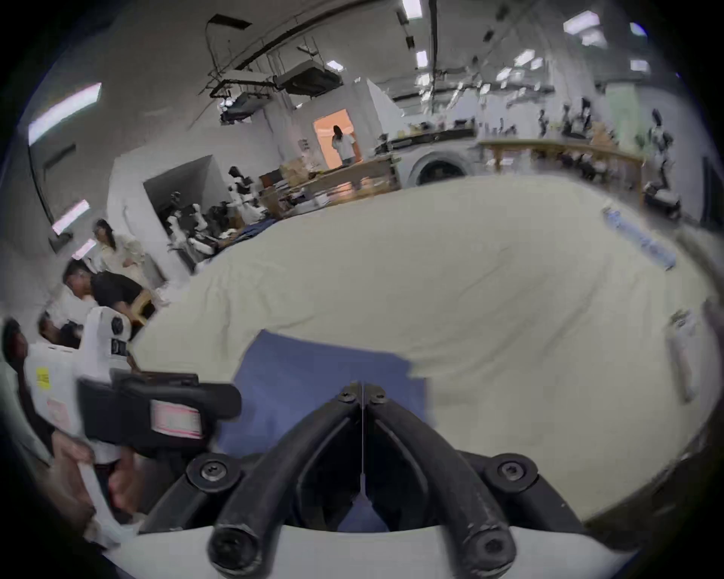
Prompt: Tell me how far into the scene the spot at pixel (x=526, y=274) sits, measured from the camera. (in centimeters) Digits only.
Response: 25.6

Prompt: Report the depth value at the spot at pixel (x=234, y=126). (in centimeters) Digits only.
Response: 387.2

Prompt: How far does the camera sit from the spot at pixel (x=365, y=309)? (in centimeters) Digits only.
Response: 31.6

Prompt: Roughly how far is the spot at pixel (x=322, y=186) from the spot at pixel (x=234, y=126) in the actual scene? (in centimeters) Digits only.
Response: 509.6

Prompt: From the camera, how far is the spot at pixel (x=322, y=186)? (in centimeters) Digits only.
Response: 162.0

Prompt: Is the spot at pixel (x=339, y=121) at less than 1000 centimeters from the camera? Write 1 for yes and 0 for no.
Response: 1

